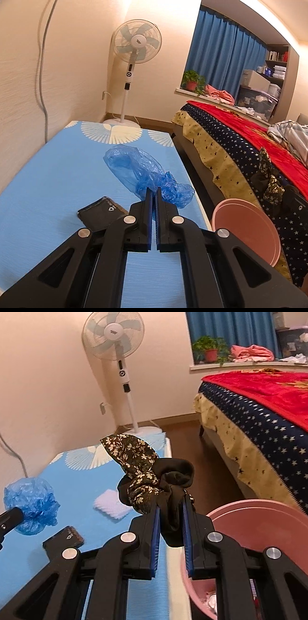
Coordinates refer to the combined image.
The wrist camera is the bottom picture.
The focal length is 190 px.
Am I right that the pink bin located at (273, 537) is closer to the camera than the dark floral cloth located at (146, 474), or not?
nope

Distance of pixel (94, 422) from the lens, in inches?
approx. 49.1 inches

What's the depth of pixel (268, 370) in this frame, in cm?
approx. 98.2 centimeters

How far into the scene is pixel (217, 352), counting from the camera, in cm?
approx. 160.5 centimeters

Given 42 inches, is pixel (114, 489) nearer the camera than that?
yep

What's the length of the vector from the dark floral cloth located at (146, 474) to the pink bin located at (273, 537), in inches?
approx. 13.4 inches

